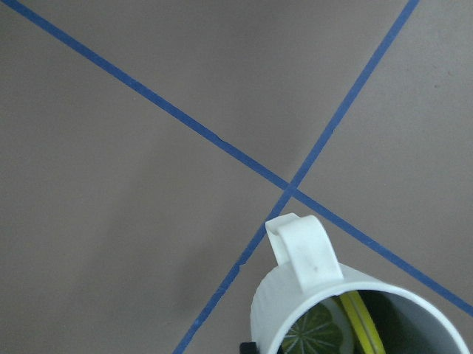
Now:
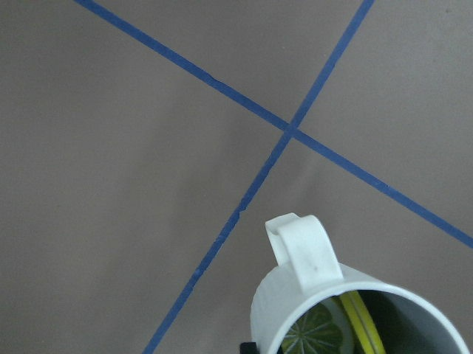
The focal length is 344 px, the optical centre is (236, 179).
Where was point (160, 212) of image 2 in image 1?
[163, 264]
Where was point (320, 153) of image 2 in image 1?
[317, 212]
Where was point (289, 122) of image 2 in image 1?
[289, 182]
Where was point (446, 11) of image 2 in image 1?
[436, 86]
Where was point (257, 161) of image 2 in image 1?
[258, 218]
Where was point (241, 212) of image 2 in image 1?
[241, 266]
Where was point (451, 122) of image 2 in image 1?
[439, 187]
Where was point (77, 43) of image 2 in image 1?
[90, 100]
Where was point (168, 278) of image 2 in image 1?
[168, 327]
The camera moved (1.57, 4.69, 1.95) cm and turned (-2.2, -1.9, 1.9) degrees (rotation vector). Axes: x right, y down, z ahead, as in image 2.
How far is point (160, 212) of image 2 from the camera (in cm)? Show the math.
Same point in image 1: (163, 264)
Lens distortion: small
Without the rotation = (163, 264) rotated by (2.2, 1.9, -1.9) degrees = (178, 252)
Disparity in y = 252 - 212 = 40 px
Pixels from centre = 252 - 179 = 73 px
Depth = (focal length * move down - pixels from centre * move ahead) / disparity = (344 * 4.69 - 73 * 1.95) / 40 = (1613.36 - 142.35) / 40 = 1471.01 / 40 = 36.8 cm
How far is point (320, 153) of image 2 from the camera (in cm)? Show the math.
Same point in image 1: (317, 212)
Lens distortion: small
Without the rotation = (317, 212) rotated by (2.2, 1.9, -1.9) degrees = (330, 196)
Disparity in y = 196 - 153 = 43 px
Pixels from centre = 196 - 179 = 17 px
Depth = (focal length * move down - pixels from centre * move ahead) / disparity = (344 * 4.69 - 17 * 1.95) / 43 = (1613.36 - 33.15) / 43 = 1580.21 / 43 = 36.7 cm
